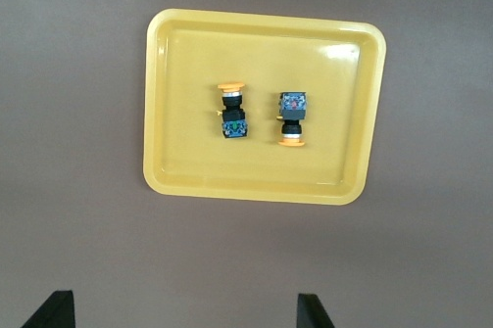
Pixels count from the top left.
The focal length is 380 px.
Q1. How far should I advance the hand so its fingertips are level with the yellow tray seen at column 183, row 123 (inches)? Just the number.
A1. 16.6

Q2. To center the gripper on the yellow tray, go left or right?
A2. left

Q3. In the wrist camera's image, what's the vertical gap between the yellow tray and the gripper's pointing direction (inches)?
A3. up by 2.8

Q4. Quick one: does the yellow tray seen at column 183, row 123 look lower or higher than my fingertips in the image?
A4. higher

